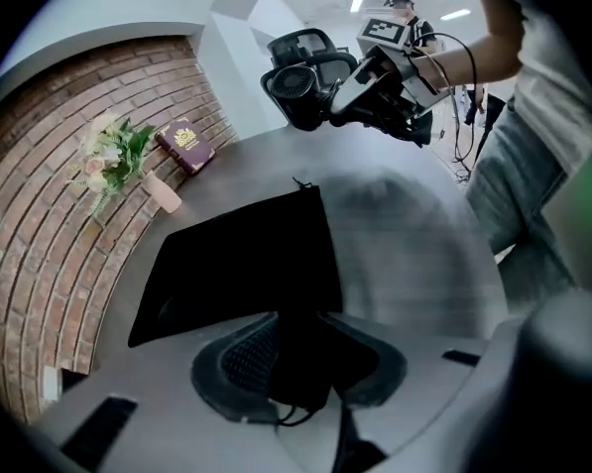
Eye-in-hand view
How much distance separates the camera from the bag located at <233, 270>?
0.177 m
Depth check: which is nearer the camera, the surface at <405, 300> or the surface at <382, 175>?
the surface at <405, 300>
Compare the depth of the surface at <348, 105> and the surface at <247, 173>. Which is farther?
the surface at <247, 173>
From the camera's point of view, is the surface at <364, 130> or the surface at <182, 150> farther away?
the surface at <182, 150>
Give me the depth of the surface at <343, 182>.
0.226 m
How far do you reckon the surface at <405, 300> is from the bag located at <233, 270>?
0.189 m
